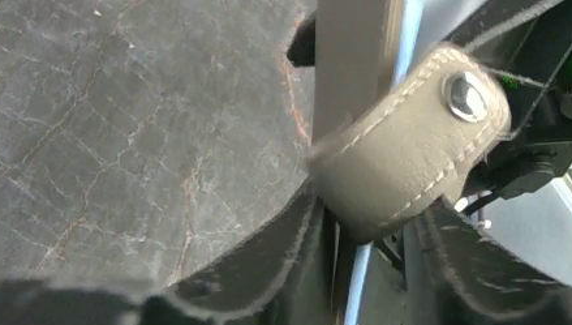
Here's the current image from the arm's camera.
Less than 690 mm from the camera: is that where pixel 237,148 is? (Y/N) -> Y
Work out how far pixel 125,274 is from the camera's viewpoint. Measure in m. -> That's 0.278 m.
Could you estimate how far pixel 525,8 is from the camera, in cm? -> It's roughly 16.8 cm from the lens.
